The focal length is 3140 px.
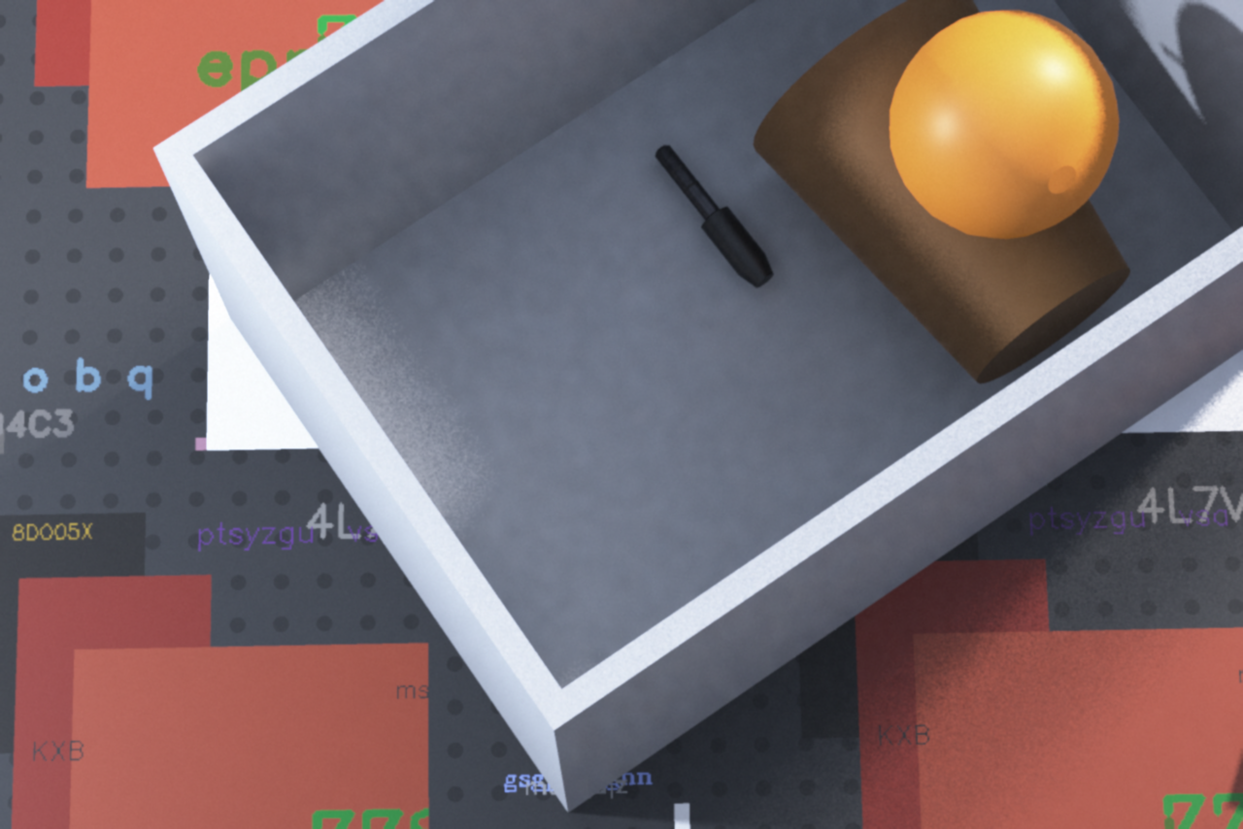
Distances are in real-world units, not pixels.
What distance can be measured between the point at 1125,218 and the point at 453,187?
225 mm

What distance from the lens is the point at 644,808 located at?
100.3 centimetres

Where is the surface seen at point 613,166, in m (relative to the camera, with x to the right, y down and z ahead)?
(-0.003, -0.083, 1.055)

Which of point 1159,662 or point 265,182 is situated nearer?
point 265,182

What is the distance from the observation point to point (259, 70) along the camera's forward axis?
42.03 inches

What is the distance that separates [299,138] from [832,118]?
17.2 cm

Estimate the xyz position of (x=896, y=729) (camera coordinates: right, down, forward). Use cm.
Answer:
(8.9, 10.1, 100.9)

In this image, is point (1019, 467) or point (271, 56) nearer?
point (1019, 467)

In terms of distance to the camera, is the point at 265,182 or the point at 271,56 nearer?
the point at 265,182

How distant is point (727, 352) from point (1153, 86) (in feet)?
0.542

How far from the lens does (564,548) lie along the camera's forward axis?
102.2 centimetres

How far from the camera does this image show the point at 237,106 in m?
0.884

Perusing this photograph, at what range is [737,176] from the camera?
41.49 inches

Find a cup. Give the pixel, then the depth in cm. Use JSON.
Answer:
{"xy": [909, 247], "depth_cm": 98.0}

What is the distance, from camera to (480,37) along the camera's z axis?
0.939m

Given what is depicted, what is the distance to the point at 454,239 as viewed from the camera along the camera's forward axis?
3.441ft

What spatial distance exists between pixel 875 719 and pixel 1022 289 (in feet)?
0.489

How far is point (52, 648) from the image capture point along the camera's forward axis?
101.8 cm
